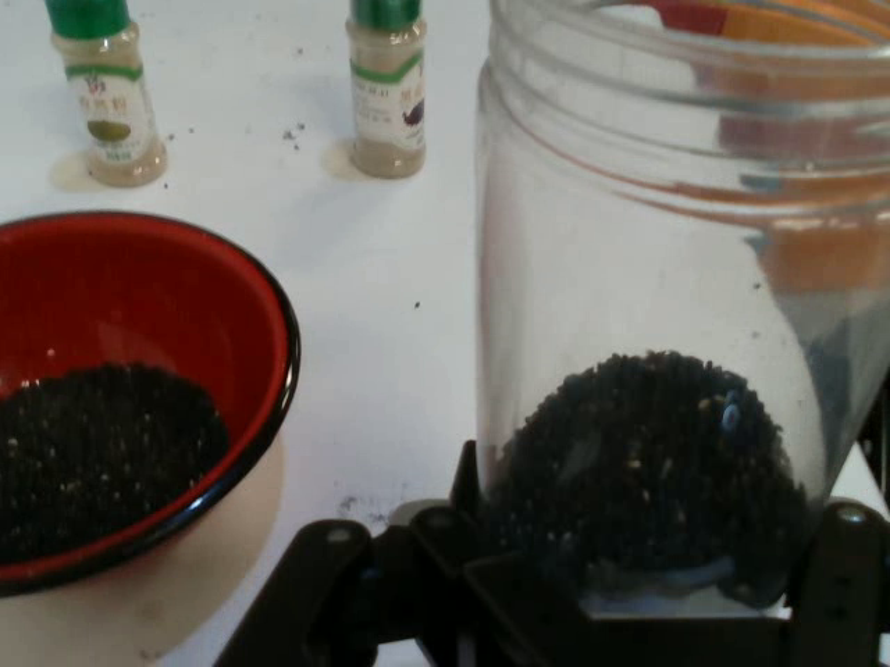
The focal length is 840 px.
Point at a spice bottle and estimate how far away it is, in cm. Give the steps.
Position in the image: (93, 31)
Endpoints: (76, 96), (144, 81)
Size in the image = √((144 - 76)² + (96 - 81)²) = 70 px
Actual size ≈ 3.1 cm
Depth = focal length × actual size / size in the image = 840 × 3.1 / 70 = 37.2 cm
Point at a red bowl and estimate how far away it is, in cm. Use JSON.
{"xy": [100, 288], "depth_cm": 32.3}
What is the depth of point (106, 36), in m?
0.375
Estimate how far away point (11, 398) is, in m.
0.322
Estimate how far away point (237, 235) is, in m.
0.406
